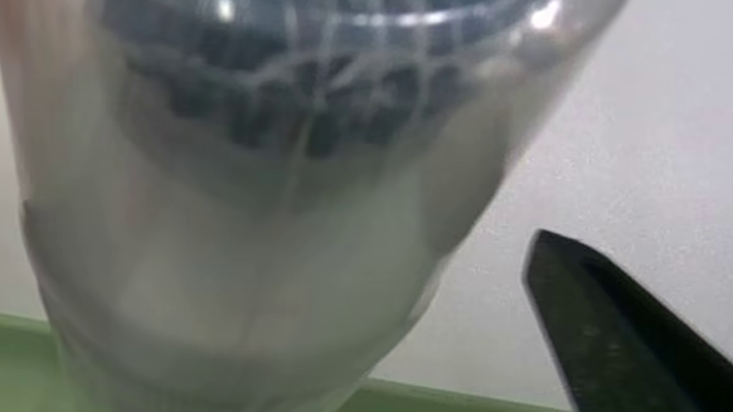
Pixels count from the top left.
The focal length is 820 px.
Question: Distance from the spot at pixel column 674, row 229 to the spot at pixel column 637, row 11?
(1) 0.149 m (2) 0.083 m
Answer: (2)

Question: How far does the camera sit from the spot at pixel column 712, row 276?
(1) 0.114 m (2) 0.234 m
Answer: (2)

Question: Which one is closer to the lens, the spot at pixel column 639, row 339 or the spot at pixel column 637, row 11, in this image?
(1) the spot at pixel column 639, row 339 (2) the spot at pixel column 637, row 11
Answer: (1)

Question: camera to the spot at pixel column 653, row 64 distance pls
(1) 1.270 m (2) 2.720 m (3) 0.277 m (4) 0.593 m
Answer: (3)

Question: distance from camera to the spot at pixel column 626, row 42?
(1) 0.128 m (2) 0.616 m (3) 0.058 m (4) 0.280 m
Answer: (4)

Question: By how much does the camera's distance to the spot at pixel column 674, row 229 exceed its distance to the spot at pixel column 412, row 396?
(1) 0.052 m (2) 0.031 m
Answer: (1)

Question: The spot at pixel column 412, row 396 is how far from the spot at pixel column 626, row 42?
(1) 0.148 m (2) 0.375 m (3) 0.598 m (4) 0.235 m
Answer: (1)

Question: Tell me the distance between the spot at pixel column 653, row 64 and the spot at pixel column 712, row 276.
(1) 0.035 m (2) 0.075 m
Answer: (2)

